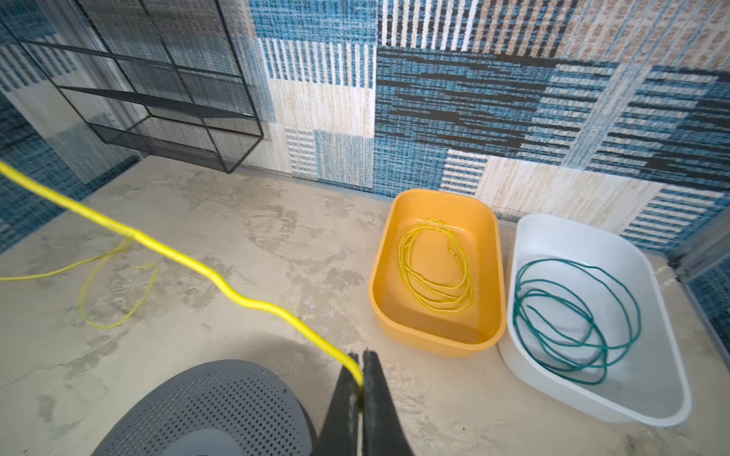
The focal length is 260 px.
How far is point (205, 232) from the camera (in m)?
0.483
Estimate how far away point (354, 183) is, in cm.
58.2
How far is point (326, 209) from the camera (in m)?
0.520
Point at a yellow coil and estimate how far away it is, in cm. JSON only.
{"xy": [436, 301], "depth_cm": 37.6}
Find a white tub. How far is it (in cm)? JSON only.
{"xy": [647, 375], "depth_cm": 28.0}
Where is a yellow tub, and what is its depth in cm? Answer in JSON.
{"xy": [426, 335], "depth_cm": 28.5}
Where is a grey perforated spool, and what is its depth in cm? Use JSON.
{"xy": [221, 407], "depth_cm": 24.2}
